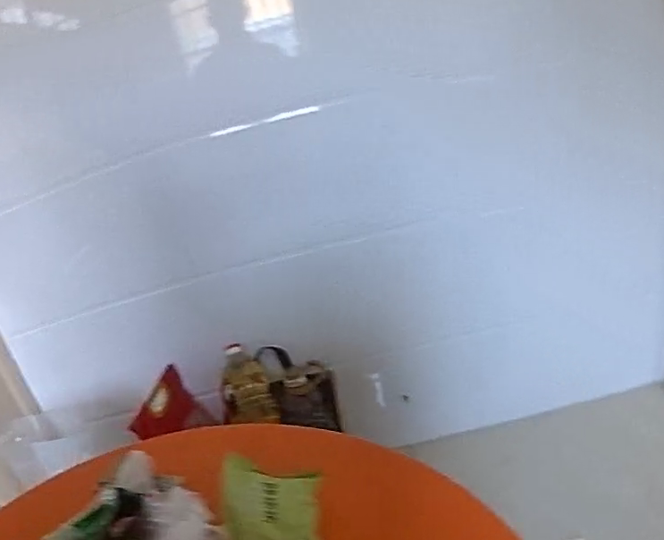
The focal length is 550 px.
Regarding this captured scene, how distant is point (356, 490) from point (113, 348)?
1.023 m

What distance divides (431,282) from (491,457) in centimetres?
49.2

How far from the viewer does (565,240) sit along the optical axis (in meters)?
1.246

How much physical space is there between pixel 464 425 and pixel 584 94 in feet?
2.985

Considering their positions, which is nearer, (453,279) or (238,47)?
(238,47)

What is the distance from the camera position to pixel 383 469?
1.331 ft

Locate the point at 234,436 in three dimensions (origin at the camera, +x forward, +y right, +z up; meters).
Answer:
(0.487, -0.090, -0.152)

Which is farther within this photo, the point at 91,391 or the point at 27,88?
the point at 91,391

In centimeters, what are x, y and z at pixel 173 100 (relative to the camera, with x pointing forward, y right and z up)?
(106.7, -31.5, 35.8)

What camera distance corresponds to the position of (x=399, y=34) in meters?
1.056

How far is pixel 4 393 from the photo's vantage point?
3.790ft

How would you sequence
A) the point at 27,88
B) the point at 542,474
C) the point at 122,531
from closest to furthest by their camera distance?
the point at 122,531, the point at 27,88, the point at 542,474

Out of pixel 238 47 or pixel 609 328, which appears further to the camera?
pixel 609 328

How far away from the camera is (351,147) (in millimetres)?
1137

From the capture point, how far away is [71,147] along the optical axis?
1074 mm

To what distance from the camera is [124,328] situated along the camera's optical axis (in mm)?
1237

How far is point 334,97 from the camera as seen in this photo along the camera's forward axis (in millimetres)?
1096

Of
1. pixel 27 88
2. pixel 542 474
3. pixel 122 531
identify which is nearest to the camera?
pixel 122 531

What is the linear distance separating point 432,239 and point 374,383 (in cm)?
39.0

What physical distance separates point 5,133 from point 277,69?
0.601m

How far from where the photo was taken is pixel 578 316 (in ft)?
4.351

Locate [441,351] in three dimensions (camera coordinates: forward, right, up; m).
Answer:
(1.333, 0.269, -0.196)

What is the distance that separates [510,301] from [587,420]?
431 millimetres
